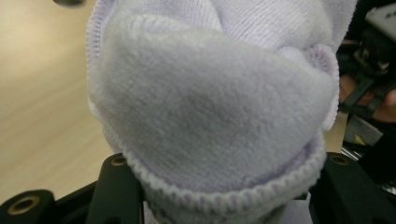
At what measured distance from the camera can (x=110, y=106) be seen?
6.4 cm

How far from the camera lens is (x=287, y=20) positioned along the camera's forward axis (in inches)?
2.72

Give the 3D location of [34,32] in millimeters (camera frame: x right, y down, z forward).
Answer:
(-234, -114, 286)

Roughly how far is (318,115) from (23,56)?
34.1cm

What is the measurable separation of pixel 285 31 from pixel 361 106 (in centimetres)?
24.6

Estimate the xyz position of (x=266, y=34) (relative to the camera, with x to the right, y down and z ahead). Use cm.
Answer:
(2.3, -2.6, 6.8)

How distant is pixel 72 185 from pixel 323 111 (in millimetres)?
233

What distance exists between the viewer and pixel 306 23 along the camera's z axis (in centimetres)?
7.1

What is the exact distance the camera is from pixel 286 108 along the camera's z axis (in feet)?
0.191

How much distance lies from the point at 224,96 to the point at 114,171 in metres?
0.048

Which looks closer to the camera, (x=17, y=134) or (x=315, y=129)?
(x=315, y=129)

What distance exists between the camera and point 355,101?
23.9 cm

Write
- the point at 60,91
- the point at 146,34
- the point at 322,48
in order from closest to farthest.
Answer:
the point at 146,34 < the point at 322,48 < the point at 60,91

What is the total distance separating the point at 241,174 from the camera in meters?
0.060

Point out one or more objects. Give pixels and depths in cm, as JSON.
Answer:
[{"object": "towel", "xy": [210, 108], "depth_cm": 5.5}]

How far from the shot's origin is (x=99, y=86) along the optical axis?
6.4 centimetres

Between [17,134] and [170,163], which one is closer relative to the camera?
[170,163]

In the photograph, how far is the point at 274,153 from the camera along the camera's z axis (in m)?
0.060
